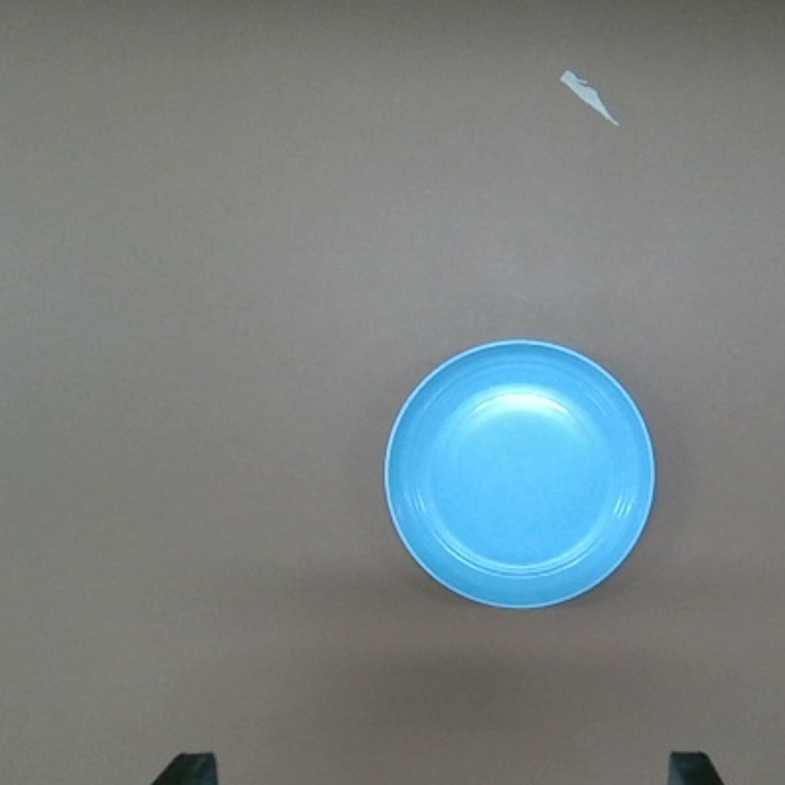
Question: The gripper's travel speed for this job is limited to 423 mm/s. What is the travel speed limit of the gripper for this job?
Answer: The travel speed limit is 423 mm/s.

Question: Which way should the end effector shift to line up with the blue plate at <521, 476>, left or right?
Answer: right

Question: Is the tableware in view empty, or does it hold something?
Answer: It is empty.

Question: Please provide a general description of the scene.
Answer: A round, glossy blue plate rests on a plain greyish-brown surface. A narrow, pale, irregularly shaped mark or scrap is visible towards the top right. Dark gripper tips appear along the bottom edge of the view.

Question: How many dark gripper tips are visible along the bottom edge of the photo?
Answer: Two dark gripper tips are visible.

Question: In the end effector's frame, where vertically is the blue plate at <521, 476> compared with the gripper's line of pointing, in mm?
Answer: up 30 mm

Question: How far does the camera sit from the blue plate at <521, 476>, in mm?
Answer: about 579 mm

